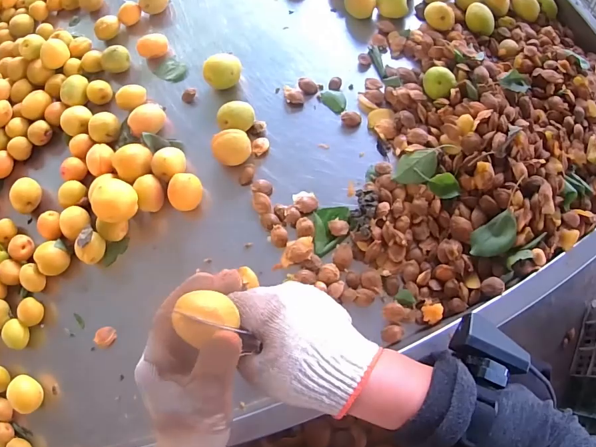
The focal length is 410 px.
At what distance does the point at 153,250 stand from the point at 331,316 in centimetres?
27.2

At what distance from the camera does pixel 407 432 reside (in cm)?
25.5

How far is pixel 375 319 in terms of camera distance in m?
0.419

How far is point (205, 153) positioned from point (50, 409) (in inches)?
16.17

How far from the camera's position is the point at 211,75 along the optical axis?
18.84 inches

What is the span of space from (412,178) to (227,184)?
0.213 metres

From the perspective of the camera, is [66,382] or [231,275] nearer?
[231,275]

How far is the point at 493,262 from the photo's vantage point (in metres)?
0.397

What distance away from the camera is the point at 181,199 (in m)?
0.441

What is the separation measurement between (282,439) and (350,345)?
0.419 m

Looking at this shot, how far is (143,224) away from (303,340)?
0.987 ft

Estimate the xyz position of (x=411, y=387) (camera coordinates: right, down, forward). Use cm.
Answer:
(8.3, 10.9, 25.9)

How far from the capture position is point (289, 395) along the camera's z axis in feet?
0.828

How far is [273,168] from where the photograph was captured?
476mm

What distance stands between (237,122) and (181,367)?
299 mm

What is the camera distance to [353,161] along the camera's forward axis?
18.80 inches

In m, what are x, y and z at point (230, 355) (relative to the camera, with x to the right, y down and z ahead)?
(-0.040, 0.081, 0.241)

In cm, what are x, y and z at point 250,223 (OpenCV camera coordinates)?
(-5.3, 0.0, 45.3)

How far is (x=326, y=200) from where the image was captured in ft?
1.515
